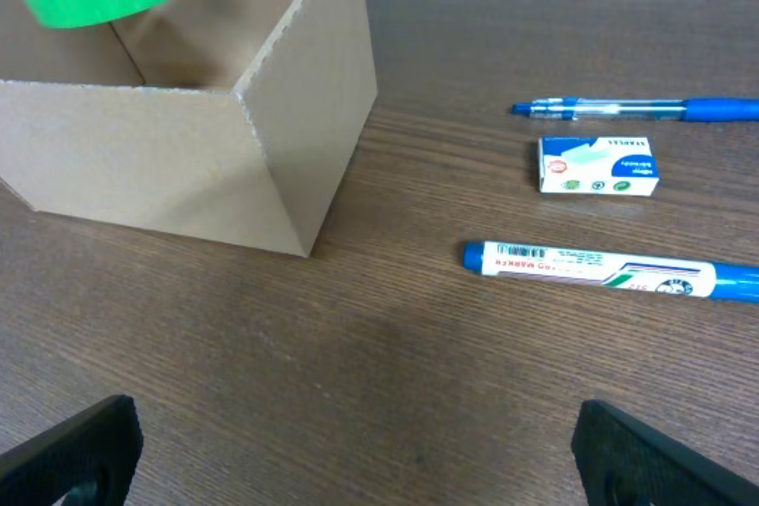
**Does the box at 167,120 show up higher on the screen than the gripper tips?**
yes

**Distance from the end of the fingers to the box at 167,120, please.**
13.5 cm

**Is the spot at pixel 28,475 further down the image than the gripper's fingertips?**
yes

